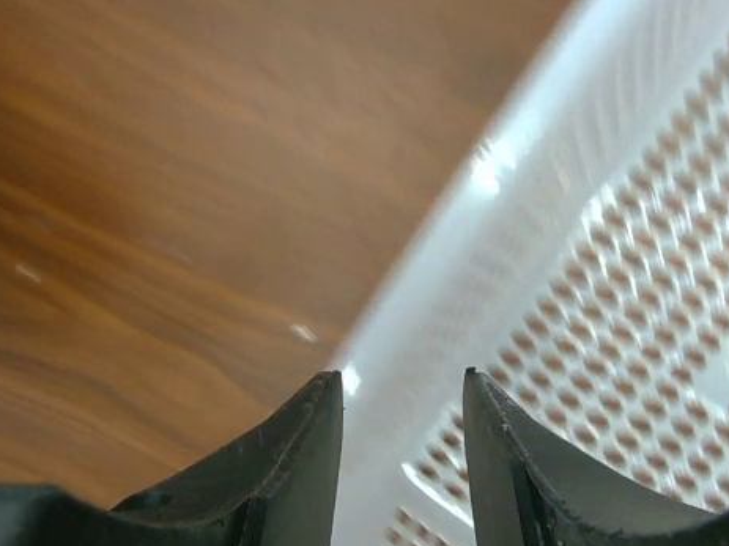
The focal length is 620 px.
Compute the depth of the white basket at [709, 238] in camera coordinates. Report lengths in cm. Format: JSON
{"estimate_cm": 25.6}
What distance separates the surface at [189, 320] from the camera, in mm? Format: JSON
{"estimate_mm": 314}
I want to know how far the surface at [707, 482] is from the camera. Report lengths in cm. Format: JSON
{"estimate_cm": 26.0}
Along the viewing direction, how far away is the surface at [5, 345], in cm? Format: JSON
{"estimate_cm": 33.7}
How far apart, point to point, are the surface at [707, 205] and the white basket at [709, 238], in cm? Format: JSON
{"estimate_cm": 1.4}
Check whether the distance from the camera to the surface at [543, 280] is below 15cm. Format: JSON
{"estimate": false}
